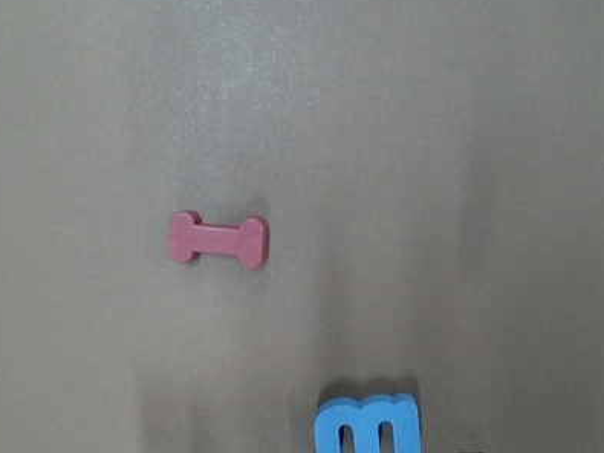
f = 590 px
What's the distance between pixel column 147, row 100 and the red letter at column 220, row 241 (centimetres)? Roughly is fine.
5 centimetres
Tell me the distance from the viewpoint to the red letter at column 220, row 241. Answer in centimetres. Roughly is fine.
20 centimetres
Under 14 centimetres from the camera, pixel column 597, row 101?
no
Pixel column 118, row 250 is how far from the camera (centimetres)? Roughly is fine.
21 centimetres
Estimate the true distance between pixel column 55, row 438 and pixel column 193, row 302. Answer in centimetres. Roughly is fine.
7 centimetres
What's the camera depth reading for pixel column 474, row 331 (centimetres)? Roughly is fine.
21 centimetres
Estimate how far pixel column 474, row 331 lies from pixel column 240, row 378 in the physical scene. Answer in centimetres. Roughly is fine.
8 centimetres
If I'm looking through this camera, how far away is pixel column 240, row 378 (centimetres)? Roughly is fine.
21 centimetres
